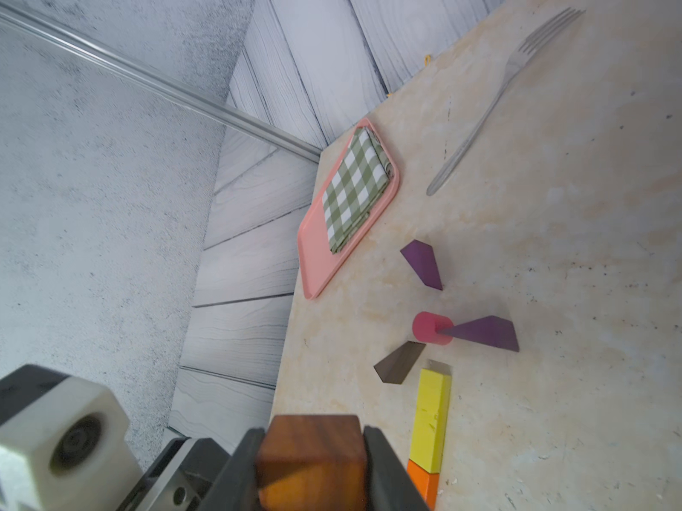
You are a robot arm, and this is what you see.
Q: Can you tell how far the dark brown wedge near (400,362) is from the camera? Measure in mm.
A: The dark brown wedge near (400,362) sits about 332mm away.
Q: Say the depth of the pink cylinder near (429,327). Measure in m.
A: It's roughly 0.295m from the lens.
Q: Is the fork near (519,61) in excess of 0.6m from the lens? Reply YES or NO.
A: NO
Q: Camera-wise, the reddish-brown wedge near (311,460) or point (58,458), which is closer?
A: Looks like the reddish-brown wedge near (311,460).
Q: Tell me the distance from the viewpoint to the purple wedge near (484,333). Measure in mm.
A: It's about 251mm away.
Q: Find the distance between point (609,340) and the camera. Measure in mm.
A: Depth: 209mm.
